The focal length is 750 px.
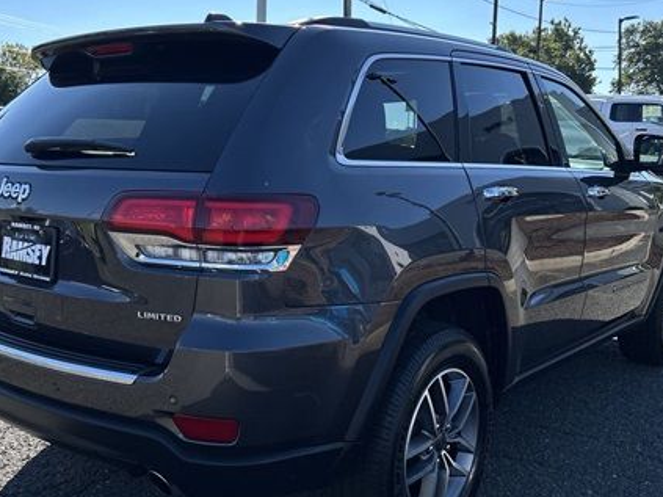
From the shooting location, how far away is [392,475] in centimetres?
251

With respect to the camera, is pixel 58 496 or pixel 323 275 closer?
pixel 323 275

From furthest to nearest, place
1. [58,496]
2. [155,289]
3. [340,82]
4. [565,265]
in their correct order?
[565,265]
[58,496]
[340,82]
[155,289]

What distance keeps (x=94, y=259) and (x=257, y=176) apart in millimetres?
579

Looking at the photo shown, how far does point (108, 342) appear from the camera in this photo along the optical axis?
2275 millimetres

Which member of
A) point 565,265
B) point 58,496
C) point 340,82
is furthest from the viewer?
point 565,265

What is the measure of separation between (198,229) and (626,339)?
3730mm

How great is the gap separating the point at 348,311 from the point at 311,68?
81cm

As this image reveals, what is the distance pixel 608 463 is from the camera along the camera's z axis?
3.59m

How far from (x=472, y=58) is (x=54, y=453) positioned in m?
2.58

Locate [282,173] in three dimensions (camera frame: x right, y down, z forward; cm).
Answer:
(-14, -22, 219)

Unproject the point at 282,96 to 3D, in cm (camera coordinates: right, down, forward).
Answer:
(-15, -47, 233)

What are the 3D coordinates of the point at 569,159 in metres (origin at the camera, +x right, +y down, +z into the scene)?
(1.20, -0.45, 3.92)

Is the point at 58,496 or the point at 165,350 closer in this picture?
the point at 165,350

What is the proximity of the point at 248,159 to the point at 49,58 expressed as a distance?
4.40 ft

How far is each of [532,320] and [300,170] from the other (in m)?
1.58

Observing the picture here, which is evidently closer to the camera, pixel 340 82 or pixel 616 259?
pixel 340 82

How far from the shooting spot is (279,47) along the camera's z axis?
246 cm

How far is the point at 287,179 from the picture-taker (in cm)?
219

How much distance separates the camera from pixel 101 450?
2257 mm

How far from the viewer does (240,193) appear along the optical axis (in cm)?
210

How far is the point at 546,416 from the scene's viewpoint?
4.11 meters

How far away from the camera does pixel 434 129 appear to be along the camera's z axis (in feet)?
9.62
